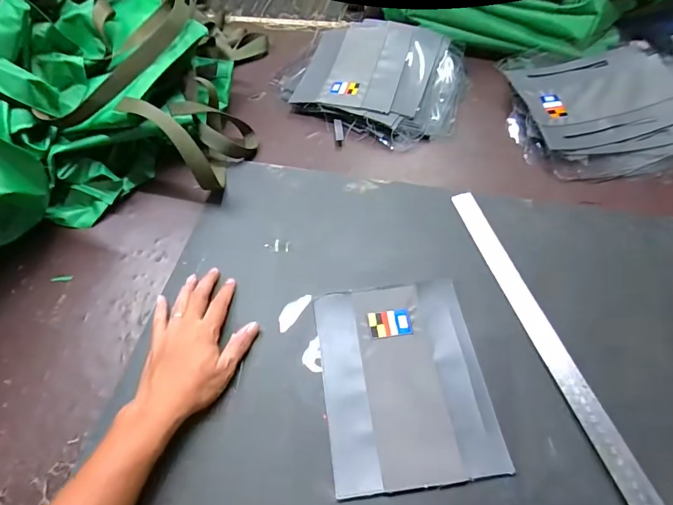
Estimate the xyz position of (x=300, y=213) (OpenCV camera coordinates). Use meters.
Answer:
(-0.052, -0.056, 0.581)

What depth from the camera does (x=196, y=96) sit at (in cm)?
68.5

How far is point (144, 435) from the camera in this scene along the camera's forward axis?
0.378m

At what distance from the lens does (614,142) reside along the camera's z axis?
2.040 ft

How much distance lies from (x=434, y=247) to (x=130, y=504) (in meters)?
0.433

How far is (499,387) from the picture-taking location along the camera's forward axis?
0.442 meters

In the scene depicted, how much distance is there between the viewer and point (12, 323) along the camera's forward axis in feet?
1.687

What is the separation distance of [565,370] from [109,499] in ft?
1.516

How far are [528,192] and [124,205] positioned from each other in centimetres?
60.6

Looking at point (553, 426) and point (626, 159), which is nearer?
point (553, 426)

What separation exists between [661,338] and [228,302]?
1.656 ft

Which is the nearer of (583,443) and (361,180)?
(583,443)

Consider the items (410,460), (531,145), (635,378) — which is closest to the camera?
(410,460)

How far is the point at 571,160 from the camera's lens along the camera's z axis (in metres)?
0.618

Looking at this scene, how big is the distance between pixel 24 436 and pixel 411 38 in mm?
831

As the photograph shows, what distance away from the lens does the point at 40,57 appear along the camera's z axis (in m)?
0.600

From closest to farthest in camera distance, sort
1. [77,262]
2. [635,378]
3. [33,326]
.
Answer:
1. [635,378]
2. [33,326]
3. [77,262]

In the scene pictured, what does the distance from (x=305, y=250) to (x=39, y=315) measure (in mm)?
351

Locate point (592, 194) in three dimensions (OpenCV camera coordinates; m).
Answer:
(0.372, -0.085, 0.589)

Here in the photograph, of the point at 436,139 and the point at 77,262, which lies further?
the point at 436,139

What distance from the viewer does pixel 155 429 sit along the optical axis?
38.5 centimetres

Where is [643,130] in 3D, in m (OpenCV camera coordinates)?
(0.469, -0.187, 0.618)

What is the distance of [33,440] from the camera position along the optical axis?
44.1 cm
